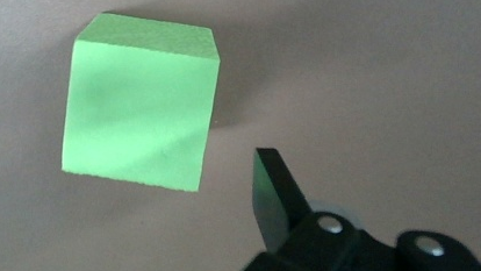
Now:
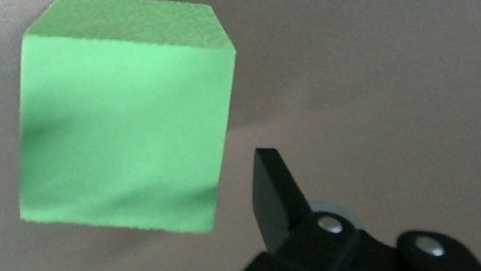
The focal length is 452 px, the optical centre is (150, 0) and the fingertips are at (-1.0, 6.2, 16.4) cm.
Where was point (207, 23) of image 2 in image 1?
[204, 41]
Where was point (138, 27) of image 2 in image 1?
[154, 40]
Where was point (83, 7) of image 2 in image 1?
[115, 24]
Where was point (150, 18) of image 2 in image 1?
[163, 34]
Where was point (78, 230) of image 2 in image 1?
[101, 184]
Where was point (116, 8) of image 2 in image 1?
[140, 26]
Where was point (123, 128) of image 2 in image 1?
[138, 110]
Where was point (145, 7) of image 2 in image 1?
[161, 27]
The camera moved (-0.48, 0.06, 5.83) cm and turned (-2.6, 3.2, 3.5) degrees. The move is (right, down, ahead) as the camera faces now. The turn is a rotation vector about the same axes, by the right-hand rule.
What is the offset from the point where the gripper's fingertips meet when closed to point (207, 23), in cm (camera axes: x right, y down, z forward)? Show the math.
Match in image 1: (204, 41)
Lens distortion: small
With the camera's turn undone = (204, 41) rotated by (2.6, -3.2, -3.5) degrees = (180, 18)
Parallax in x = 180 - 207 = -27 px
Pixels from centre = 180 - 150 = 30 px
Depth = (focal length * move right - pixels from centre * move ahead) / parallax = (452 * (-0.48) - 30 * 5.83) / (-27) = (-216.96 - 174.9) / (-27) = -391.86 / (-27) = 14.5 cm
Right of the camera = (x - centre x) * depth / focal length = (207 - 150) * 14.5 / 452 = 1.8 cm
Down from the camera = (y - centre y) * depth / focal length = (23 - 0) * 14.5 / 452 = 0.7 cm
Offset = (right, down, depth) - fingertips = (1.8, 0.7, 14.5) - (-1.0, 6.2, 16.4) = (2.8, -5.5, -1.9) cm
Is that point where the fingertips would close? no
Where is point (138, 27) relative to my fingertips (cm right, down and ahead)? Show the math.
Match in image 1: (154, 40)
Lens distortion: small
With the camera's turn undone = (154, 40) rotated by (2.6, -3.2, -3.5) degrees = (131, 20)
Parallax in x = 131 - 138 = -7 px, too small to triangulate
Estimated depth ≈ 14.4 cm
Right of the camera = (x - centre x) * depth / focal length = (138 - 150) * 14.4 / 452 = -0.4 cm
Down from the camera = (y - centre y) * depth / focal length = (27 - 0) * 14.4 / 452 = 0.9 cm
Offset = (right, down, depth) - fingertips = (-0.4, 0.9, 14.4) - (-1.0, 6.2, 16.4) = (0.6, -5.3, -2.0) cm
Is that point where the fingertips would close? no
